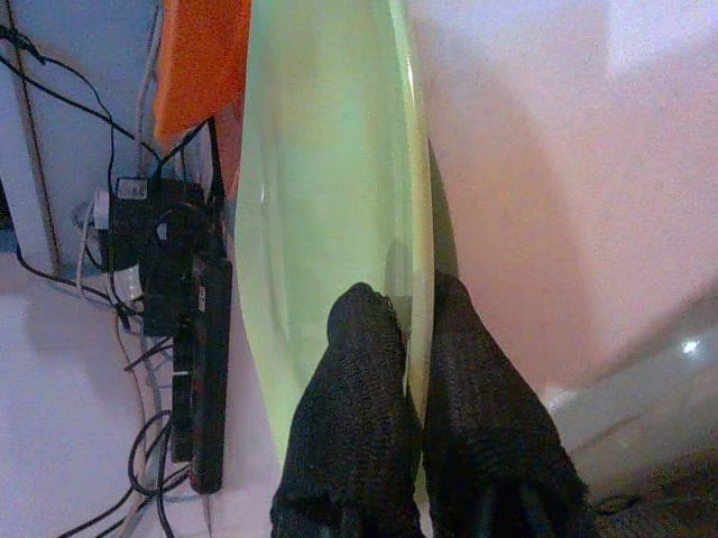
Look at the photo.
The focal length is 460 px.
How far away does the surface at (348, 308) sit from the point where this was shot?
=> 0.080 meters
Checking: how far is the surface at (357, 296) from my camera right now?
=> 0.083 meters
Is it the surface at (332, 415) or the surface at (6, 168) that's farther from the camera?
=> The surface at (6, 168)
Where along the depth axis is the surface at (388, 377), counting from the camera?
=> 0.066 meters
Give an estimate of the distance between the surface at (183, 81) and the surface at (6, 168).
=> 0.443 meters
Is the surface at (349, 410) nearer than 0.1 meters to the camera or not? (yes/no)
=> Yes
